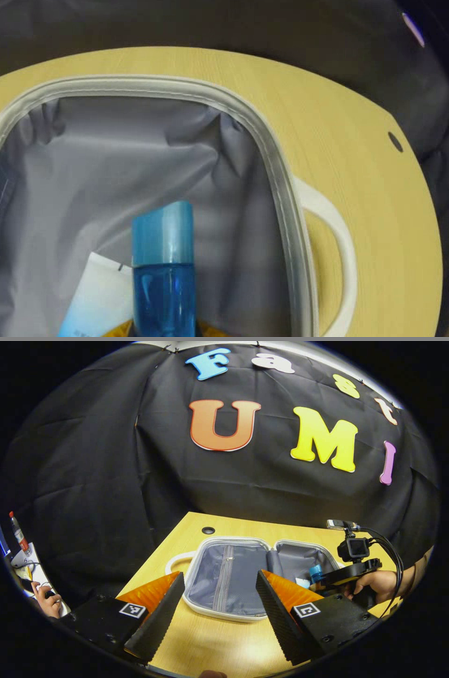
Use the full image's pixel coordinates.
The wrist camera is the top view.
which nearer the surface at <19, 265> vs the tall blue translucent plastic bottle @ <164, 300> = The tall blue translucent plastic bottle @ <164, 300>.
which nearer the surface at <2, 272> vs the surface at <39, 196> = The surface at <2, 272>.
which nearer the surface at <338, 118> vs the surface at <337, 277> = The surface at <337, 277>.
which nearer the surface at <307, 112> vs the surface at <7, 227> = The surface at <7, 227>.
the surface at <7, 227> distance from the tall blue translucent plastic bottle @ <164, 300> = 16.4 centimetres.
